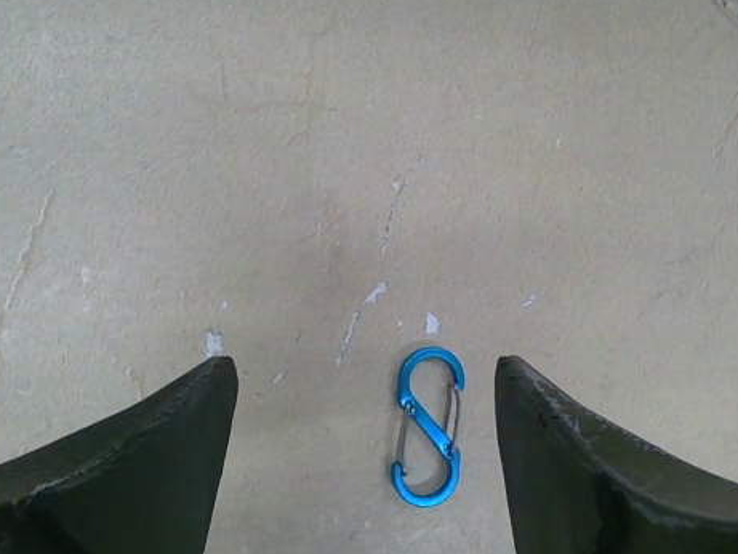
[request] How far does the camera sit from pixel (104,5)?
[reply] 19.1 cm
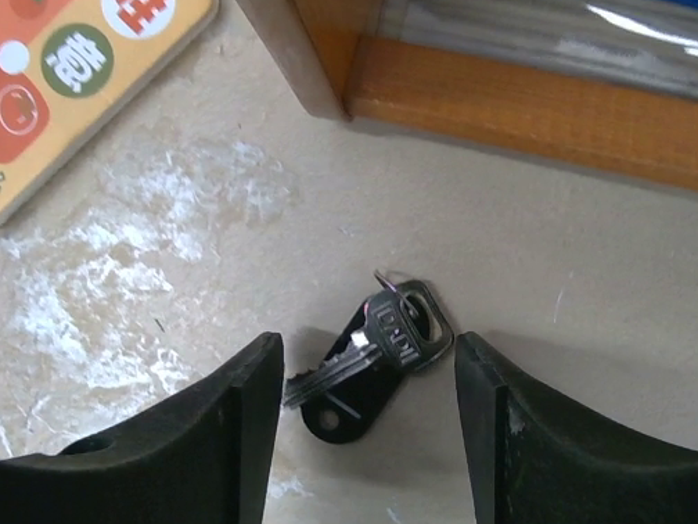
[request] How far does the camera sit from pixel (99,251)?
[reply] 17.0 cm
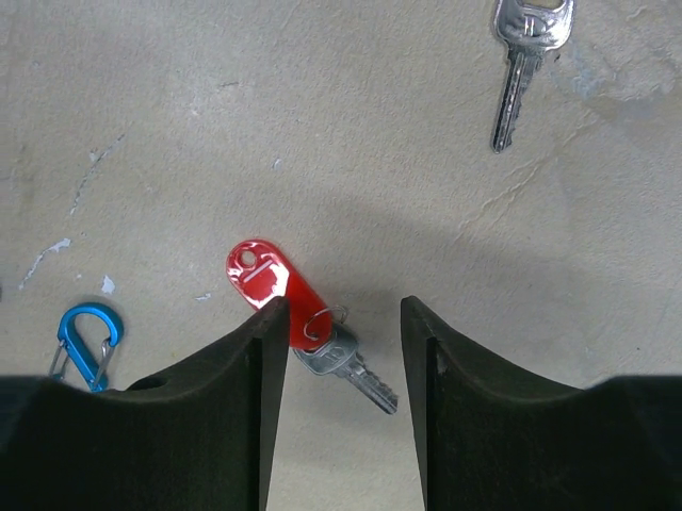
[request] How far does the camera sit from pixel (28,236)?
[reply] 15.3 cm
